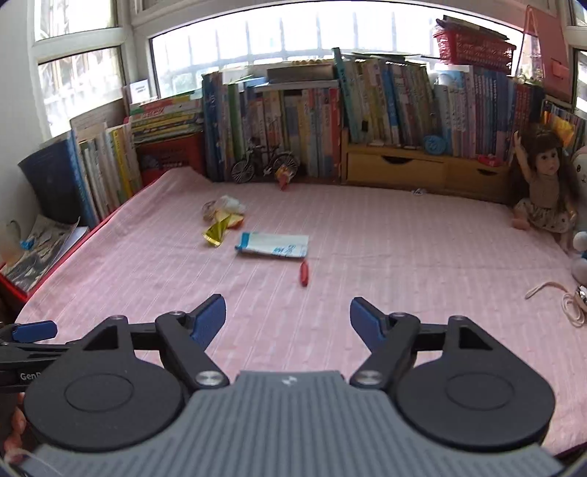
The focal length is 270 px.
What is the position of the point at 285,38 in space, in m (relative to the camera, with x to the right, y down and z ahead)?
(-0.017, -0.638, 0.730)

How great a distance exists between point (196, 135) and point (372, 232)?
1.620 ft

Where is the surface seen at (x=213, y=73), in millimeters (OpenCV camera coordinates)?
(-185, -385, 559)

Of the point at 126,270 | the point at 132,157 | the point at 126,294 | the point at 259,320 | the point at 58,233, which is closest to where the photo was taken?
the point at 259,320

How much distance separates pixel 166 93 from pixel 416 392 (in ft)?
3.782

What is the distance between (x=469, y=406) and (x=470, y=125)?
0.670 meters

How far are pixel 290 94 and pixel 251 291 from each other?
18.89 inches

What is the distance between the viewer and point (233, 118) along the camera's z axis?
642mm

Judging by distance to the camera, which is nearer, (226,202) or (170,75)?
(226,202)

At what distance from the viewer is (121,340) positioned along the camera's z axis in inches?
2.64

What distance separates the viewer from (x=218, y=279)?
40.0 cm

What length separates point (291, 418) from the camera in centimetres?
4.4

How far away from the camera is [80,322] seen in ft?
1.073

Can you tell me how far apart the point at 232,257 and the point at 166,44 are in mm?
923

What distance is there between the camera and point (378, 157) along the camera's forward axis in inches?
23.37

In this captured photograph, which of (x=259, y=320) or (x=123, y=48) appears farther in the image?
(x=123, y=48)

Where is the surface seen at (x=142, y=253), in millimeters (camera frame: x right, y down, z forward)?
(-281, 37, 466)

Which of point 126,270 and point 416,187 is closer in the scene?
point 126,270

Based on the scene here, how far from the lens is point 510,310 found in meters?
0.293

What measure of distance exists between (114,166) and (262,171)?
411 mm

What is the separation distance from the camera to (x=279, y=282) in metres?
0.390

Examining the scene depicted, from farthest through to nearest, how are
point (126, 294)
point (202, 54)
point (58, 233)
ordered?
point (202, 54), point (58, 233), point (126, 294)

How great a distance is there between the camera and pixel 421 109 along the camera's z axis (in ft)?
1.841
